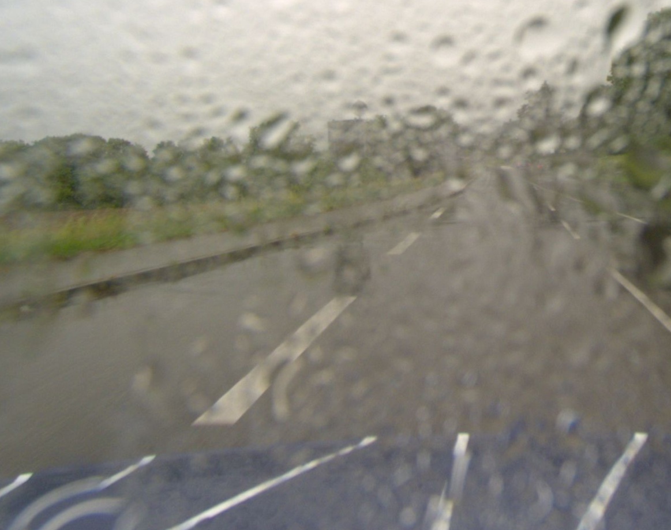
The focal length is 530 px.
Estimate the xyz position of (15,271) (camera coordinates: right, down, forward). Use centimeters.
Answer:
(-479, -3, 990)

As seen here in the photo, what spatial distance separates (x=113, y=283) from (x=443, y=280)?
4.74 m

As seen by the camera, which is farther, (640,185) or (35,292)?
(640,185)

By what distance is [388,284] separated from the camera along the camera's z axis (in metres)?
7.50

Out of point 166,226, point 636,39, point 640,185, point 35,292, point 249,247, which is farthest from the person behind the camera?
point 636,39

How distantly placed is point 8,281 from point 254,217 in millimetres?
5296

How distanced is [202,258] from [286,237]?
1.83 meters

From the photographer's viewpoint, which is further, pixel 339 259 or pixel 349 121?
pixel 349 121

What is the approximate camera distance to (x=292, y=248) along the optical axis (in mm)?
11635

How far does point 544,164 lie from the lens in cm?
3897

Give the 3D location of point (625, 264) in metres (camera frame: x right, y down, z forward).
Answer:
(4.62, 0.06, 7.70)

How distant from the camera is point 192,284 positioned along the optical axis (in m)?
9.31

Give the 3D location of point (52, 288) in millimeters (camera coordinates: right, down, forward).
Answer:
(-3387, 190, 7876)

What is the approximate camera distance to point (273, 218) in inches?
591

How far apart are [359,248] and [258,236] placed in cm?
200

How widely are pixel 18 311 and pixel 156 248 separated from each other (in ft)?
13.4

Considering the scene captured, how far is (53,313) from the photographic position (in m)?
7.90

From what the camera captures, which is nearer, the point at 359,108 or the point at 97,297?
the point at 97,297

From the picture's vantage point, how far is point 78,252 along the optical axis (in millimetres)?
11003

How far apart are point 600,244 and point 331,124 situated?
12.8 metres

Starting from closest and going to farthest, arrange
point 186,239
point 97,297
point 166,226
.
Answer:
1. point 97,297
2. point 186,239
3. point 166,226

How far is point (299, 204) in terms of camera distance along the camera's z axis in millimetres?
18133

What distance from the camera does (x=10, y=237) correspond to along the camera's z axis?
1197cm
